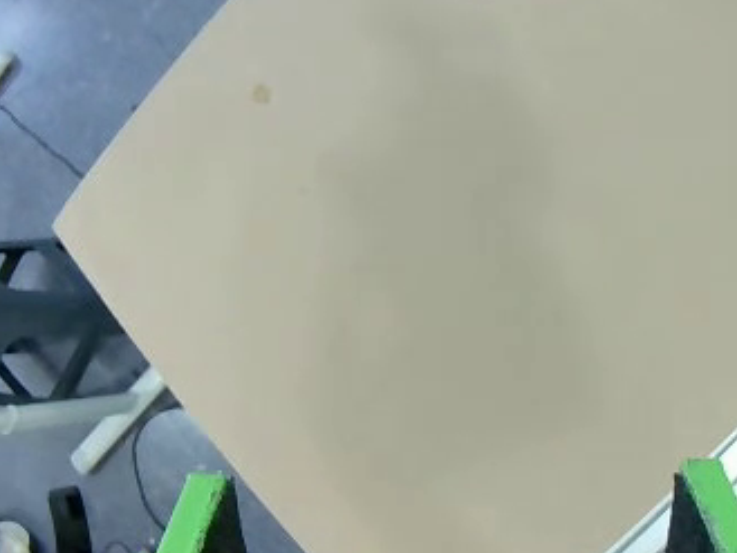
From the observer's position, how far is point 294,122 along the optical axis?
72.3 cm

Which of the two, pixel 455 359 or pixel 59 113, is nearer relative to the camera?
pixel 455 359

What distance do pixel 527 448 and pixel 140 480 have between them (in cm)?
139.1

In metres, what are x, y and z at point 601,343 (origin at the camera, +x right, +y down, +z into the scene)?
(0.180, 0.053, 0.613)

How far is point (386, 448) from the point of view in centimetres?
67.2

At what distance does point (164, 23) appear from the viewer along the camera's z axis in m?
1.860

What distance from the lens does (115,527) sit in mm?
1829

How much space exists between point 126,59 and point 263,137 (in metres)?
1.327

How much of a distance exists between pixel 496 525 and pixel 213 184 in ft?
1.299

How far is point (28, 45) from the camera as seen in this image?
2036mm

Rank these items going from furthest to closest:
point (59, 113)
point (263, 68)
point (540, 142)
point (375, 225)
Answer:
point (59, 113) → point (263, 68) → point (375, 225) → point (540, 142)

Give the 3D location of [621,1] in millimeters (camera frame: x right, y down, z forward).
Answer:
(205, -228, 622)

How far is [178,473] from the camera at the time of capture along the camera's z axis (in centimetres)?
177.2

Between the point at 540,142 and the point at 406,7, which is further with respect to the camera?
the point at 406,7

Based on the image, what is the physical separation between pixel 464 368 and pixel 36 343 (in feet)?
5.128

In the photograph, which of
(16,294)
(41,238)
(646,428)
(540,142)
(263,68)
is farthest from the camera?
(41,238)

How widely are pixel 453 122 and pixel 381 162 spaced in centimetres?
7.1

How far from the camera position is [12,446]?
6.433ft

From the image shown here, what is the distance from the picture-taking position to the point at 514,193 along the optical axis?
0.646 metres

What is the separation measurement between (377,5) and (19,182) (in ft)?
5.259

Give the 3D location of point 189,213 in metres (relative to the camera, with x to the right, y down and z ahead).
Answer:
(-0.170, -0.059, 0.758)

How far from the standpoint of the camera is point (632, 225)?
61.0cm

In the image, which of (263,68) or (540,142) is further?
(263,68)
